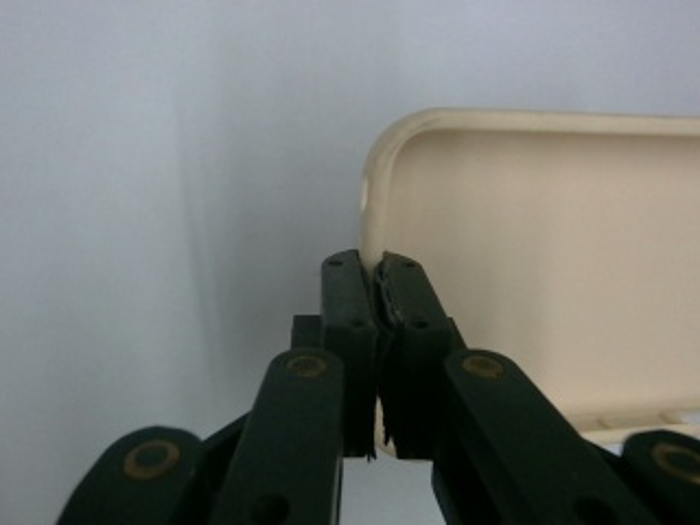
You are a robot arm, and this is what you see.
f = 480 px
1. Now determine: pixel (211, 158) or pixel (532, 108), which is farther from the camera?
pixel (532, 108)
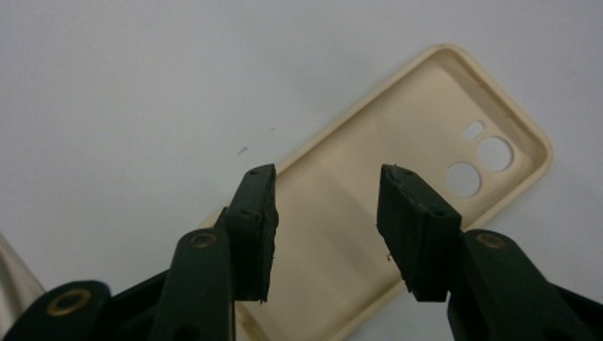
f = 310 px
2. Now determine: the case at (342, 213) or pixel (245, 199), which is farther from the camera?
case at (342, 213)
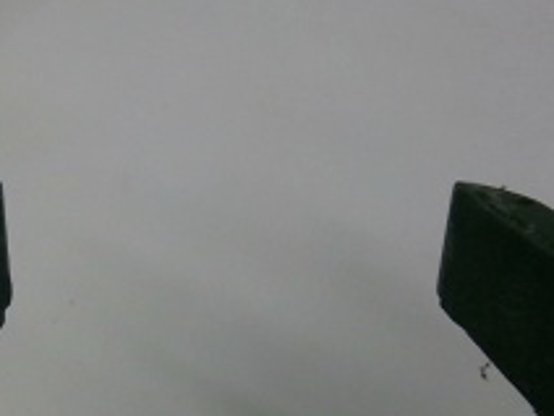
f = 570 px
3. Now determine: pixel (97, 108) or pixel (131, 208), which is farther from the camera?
pixel (97, 108)
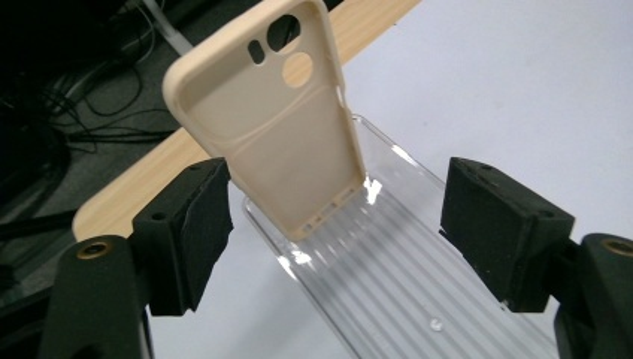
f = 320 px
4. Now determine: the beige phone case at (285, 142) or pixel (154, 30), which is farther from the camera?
pixel (154, 30)
